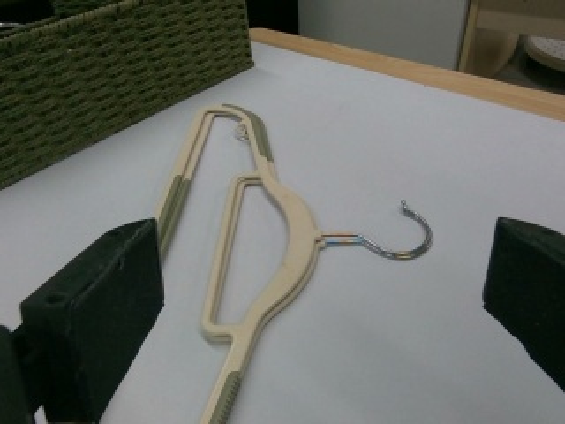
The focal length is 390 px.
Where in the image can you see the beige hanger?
[269,230]

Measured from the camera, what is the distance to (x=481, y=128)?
1.188 ft

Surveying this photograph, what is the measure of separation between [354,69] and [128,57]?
0.268 meters

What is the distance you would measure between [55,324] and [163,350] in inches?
7.23

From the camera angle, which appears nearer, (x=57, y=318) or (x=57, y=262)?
(x=57, y=318)

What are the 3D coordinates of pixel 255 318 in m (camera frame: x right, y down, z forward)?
(-0.017, 0.065, 0.233)

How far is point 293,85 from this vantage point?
0.473 m

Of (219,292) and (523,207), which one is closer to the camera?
(219,292)

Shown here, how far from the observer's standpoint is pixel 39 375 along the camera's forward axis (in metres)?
0.063

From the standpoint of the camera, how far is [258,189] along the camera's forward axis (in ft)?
1.093

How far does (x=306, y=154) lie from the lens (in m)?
0.362

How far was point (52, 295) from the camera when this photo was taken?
6.4 centimetres

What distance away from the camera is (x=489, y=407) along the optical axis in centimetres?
18.6

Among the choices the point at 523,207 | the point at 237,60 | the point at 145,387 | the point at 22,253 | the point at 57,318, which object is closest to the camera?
the point at 57,318

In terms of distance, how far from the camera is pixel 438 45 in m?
1.420

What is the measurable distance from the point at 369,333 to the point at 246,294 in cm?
8.2

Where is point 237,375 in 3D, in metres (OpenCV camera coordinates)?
(-0.024, 0.089, 0.208)

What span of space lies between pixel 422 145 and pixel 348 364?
0.224m
